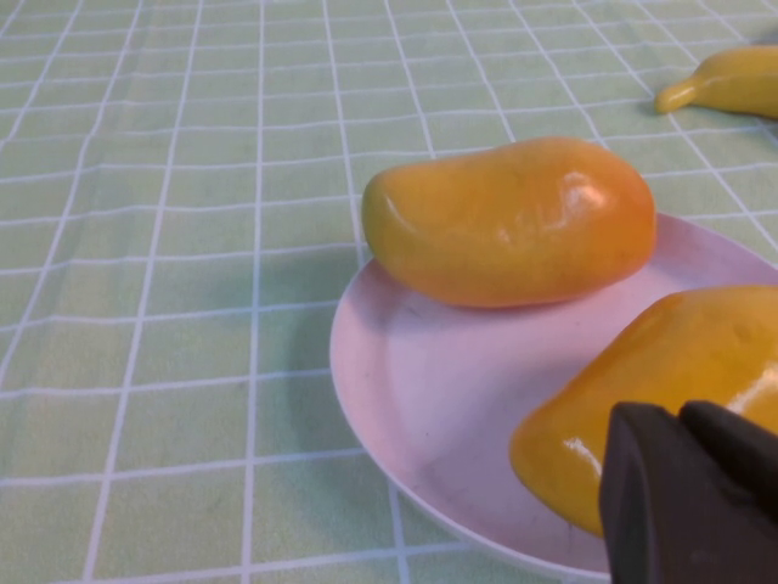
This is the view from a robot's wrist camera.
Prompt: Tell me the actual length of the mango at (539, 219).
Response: Estimated 4.3 in.

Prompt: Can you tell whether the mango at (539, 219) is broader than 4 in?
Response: No

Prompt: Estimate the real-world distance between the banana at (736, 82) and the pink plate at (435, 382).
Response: Roughly 10.5 in.

